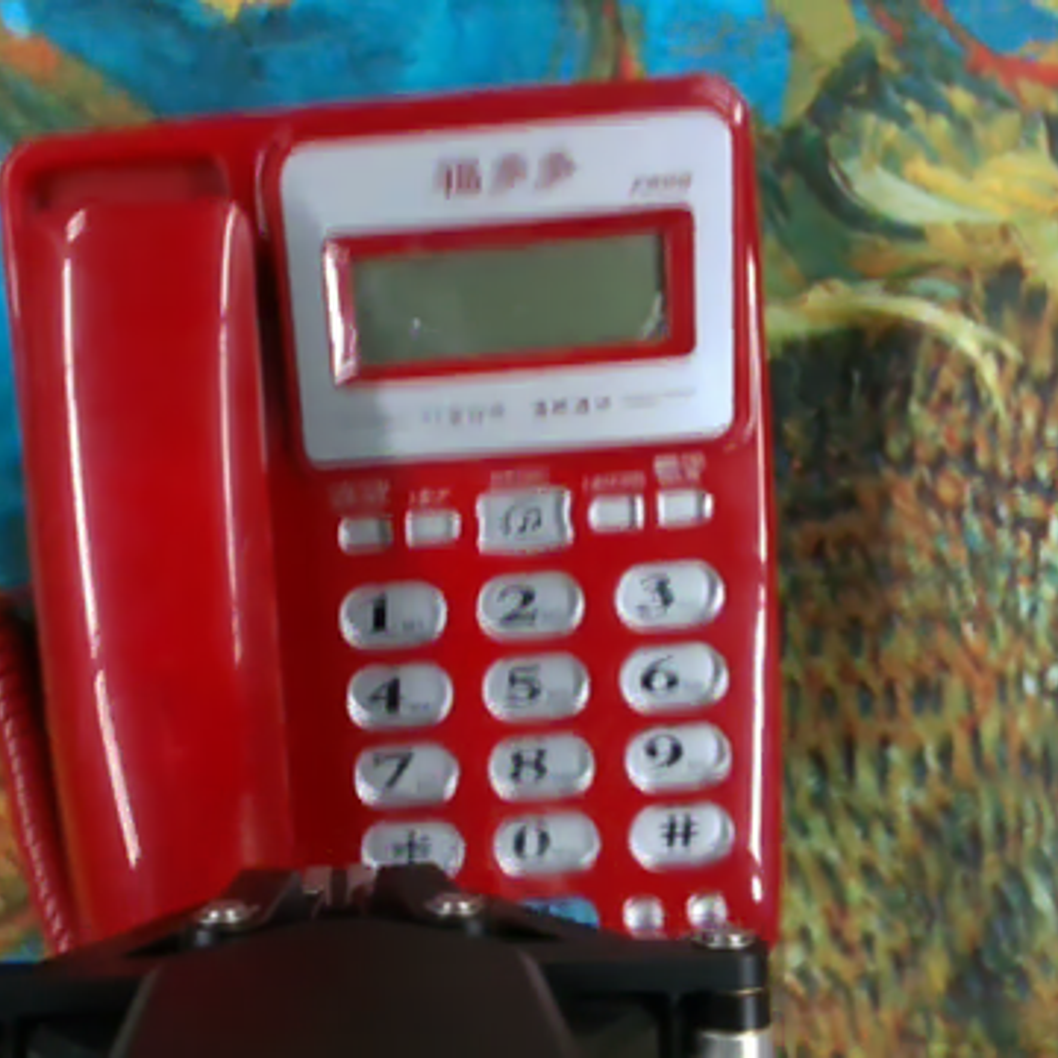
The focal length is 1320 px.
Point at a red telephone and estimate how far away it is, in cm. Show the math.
Pixel: (386, 312)
Edges: (30, 520), (771, 507)
Size in the image = sqrt((771 - 30)^2 + (520 - 507)^2) = 741 px
True size ≈ 15.9 cm
Distance = focal length * true size / size in the image = 1320 * 15.9 / 741 = 28.3 cm
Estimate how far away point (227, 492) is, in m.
0.273
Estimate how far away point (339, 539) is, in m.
0.290
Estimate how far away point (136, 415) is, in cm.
27.2
